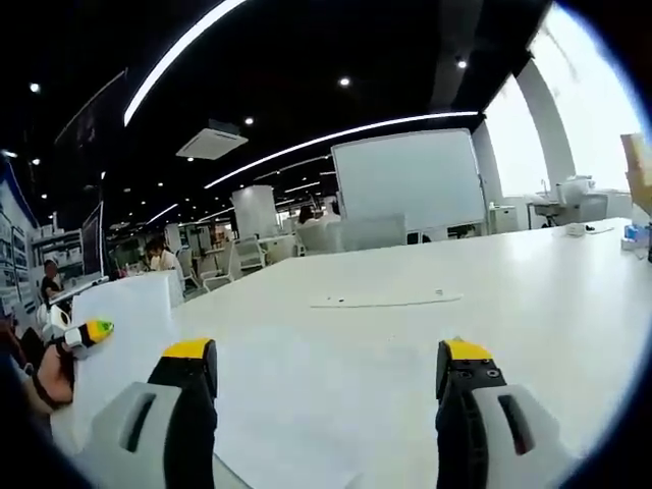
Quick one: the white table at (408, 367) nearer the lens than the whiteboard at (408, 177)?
Yes.

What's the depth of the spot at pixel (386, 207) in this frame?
119.7 cm.

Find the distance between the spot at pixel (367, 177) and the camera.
119.7 cm.

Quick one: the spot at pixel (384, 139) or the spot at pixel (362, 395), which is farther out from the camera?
The spot at pixel (384, 139).

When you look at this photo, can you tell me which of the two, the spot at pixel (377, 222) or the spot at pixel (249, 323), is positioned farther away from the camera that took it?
The spot at pixel (377, 222).

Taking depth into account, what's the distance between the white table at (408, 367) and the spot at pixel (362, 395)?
6.3 cm.

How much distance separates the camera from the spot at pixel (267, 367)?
24.7 cm.

